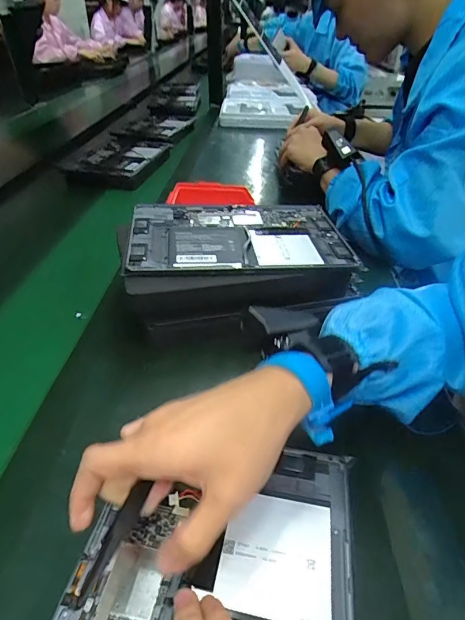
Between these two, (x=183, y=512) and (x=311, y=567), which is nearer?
(x=311, y=567)

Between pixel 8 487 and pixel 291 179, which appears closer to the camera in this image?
pixel 8 487

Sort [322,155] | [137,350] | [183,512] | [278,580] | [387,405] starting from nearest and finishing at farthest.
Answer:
[278,580], [183,512], [387,405], [137,350], [322,155]

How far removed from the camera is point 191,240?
19.18 inches

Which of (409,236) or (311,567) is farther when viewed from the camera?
(409,236)

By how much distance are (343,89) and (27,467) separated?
2.552 metres

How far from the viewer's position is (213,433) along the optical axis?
0.783ft

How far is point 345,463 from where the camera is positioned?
31.5 cm

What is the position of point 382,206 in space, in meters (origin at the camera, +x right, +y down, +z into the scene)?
(0.215, -0.147, 0.590)

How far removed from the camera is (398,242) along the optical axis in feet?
1.921

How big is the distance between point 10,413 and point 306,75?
2.388 metres

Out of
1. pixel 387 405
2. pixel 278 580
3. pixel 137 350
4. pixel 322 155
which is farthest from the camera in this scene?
pixel 322 155

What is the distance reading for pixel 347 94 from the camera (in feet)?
7.851

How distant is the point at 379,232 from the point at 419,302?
0.884ft

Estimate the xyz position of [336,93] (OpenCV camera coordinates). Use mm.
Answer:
(587, -1217, 2322)

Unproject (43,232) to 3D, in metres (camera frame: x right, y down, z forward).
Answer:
(-0.346, -0.141, 0.755)

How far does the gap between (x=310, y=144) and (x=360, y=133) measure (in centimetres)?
32.9

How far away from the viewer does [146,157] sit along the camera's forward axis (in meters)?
0.998

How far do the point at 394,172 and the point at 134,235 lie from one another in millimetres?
391

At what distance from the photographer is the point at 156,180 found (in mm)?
944

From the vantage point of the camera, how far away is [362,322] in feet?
1.027

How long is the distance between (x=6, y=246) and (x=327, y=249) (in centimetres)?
56.2

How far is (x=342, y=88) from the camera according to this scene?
2.321 m
